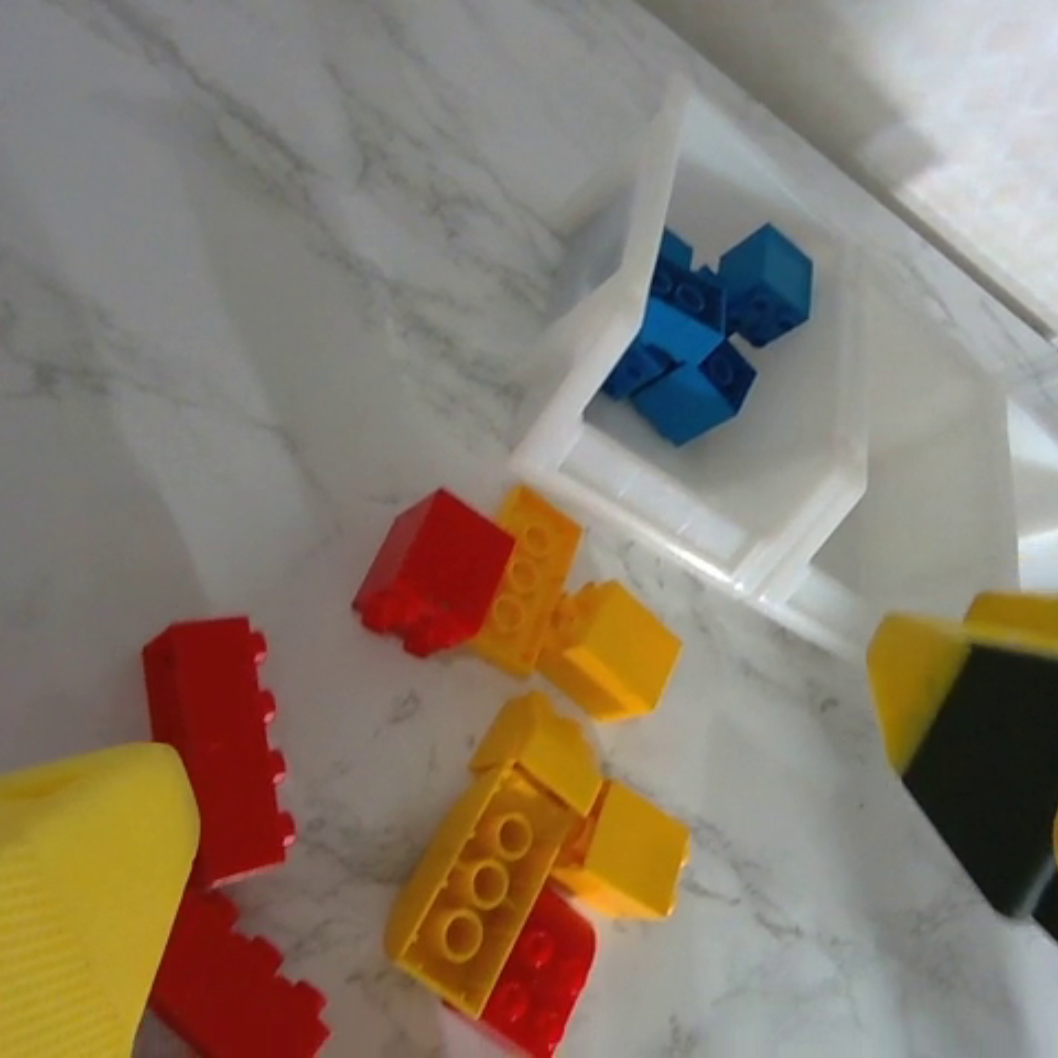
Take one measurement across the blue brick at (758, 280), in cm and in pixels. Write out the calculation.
Physical span ≈ 4.7 cm
Edges: (734, 247), (793, 329)
Span in the image = √((793 - 734)² + (329 - 247)²) = 101 px
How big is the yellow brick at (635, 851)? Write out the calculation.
Physical span ≈ 4.0 cm
Edges: (597, 912), (661, 812)
Span in the image = √((661 - 597)² + (912 - 812)²) = 119 px
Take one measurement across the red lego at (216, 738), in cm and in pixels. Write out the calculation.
Physical span ≈ 6.2 cm
Edges: (198, 622), (238, 877)
Span in the image = √((238 - 198)² + (877 - 622)²) = 258 px
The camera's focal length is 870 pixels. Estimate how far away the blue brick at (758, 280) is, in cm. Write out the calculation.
Distance from the camera = focal length × physical span / span in the image = 870 × 4.7 / 101 = 40.5 cm
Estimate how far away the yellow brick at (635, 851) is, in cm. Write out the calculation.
Distance from the camera = focal length × physical span / span in the image = 870 × 4.0 / 119 = 29.2 cm
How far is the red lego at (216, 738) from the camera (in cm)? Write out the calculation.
Distance from the camera = focal length × physical span / span in the image = 870 × 6.2 / 258 = 20.9 cm
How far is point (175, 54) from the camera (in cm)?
29.5
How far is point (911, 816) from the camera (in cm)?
43.6
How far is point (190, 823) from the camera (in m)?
0.095
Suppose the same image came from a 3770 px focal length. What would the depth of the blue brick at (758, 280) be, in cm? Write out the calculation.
Distance from the camera = focal length × physical span / span in the image = 3770 × 4.7 / 101 = 175.4 cm
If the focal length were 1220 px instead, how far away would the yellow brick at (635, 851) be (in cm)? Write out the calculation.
Distance from the camera = focal length × physical span / span in the image = 1220 × 4.0 / 119 = 41.0 cm
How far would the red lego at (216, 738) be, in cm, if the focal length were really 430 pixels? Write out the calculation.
Distance from the camera = focal length × physical span / span in the image = 430 × 6.2 / 258 = 10.3 cm
